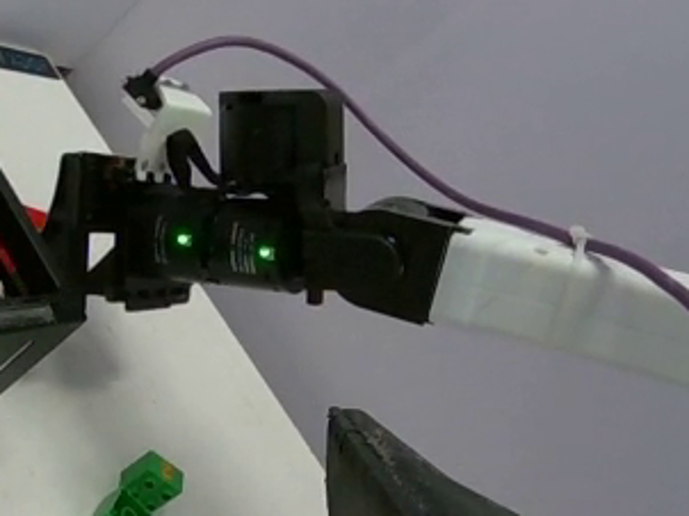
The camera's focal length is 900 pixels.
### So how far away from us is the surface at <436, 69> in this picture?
86.8 cm

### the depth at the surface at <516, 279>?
49.7 cm

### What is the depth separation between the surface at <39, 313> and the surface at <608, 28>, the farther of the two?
39.9 cm

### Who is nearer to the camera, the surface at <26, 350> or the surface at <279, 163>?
the surface at <26, 350>

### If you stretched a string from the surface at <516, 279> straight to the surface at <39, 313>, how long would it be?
24.9 cm

